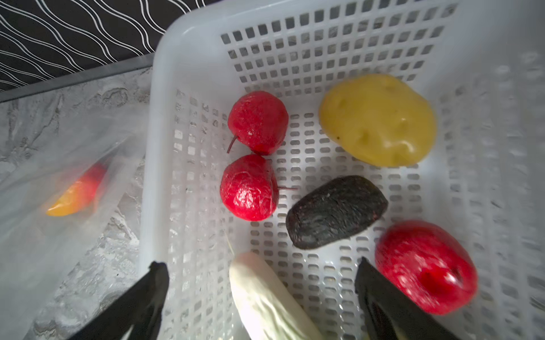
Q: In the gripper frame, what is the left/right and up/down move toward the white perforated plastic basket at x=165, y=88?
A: Left 3 inches and up 3 inches.
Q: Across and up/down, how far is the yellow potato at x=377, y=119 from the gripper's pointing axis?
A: Right 4 inches and up 2 inches.
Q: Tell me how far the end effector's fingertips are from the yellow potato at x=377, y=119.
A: 5 inches.
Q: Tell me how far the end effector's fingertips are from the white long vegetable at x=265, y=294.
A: 3 inches.
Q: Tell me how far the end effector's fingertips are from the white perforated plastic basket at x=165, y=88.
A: 6 inches.
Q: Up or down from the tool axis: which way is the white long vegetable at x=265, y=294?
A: Down.
